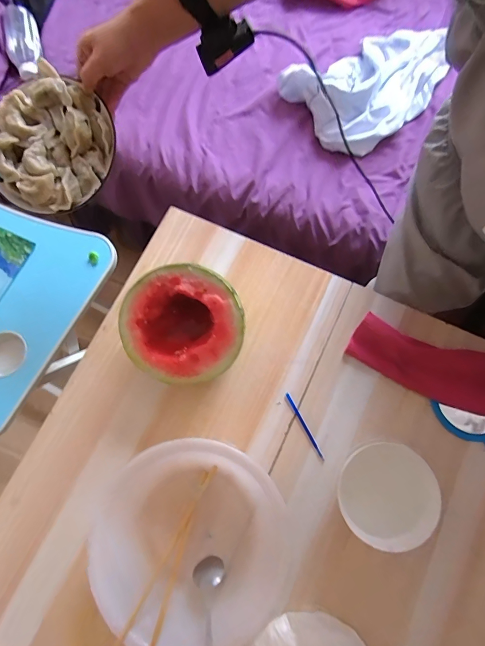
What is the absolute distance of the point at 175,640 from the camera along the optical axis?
1.358 feet

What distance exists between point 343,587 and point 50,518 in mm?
420

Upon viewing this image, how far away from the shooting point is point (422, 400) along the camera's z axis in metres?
0.542

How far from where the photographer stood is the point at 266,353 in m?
0.563

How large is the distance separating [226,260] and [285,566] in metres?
0.460

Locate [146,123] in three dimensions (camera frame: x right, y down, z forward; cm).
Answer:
(-20.5, -42.5, 75.5)

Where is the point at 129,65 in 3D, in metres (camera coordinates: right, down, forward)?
(-0.140, -0.319, 0.438)

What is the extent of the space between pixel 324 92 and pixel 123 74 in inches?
16.24

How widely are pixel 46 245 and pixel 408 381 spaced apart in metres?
0.650

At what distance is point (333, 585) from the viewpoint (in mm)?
482

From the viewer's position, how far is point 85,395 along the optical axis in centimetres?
55.4

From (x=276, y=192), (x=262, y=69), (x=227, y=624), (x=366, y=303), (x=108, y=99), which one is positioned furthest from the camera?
(x=262, y=69)

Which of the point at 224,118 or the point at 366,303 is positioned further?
the point at 224,118

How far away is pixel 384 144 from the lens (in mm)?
729

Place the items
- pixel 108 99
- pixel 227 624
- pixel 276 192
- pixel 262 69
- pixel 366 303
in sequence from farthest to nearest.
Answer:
pixel 262 69, pixel 276 192, pixel 366 303, pixel 108 99, pixel 227 624

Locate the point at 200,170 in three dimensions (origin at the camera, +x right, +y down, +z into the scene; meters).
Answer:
(-0.085, -0.311, 0.723)

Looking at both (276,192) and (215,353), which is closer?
(215,353)

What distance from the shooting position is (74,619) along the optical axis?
1.570 feet

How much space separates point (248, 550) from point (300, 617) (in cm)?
10.4

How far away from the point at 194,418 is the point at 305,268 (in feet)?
0.992

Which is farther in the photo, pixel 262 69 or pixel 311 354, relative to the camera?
pixel 262 69

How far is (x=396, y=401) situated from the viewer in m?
0.548

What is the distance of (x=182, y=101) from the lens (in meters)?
0.757
